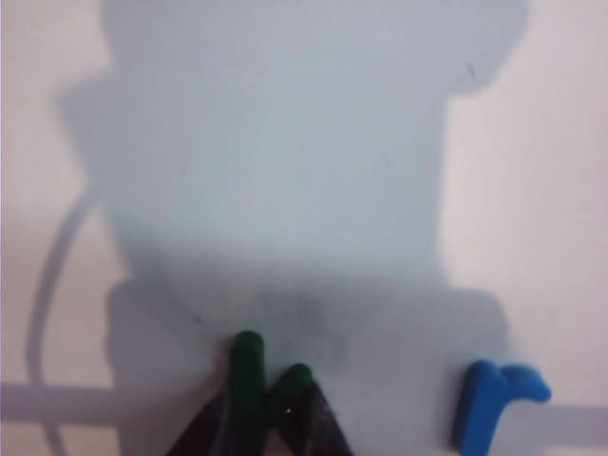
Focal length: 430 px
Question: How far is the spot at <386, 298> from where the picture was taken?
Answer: 8.7 cm

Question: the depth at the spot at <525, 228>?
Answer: 8.2 cm

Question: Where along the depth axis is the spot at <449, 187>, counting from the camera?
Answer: 8.1 cm

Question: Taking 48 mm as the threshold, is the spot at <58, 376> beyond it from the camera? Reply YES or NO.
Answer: YES

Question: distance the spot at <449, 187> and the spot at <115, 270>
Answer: 6.8 cm

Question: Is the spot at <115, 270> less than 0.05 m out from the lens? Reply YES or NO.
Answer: NO

